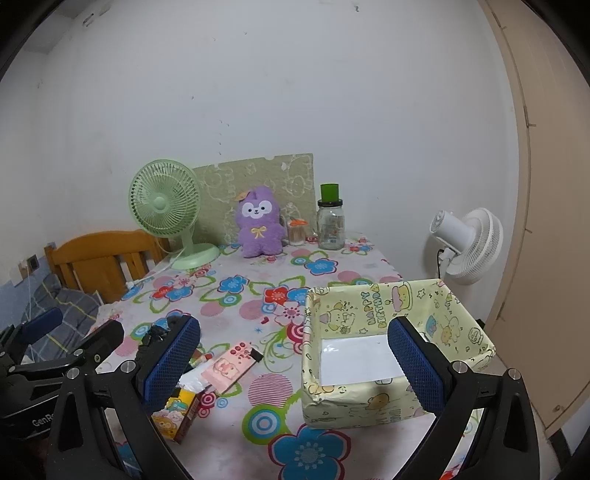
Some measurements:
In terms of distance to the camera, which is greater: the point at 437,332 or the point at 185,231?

point at 185,231

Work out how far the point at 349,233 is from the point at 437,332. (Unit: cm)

55.4

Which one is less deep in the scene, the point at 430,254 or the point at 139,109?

point at 139,109

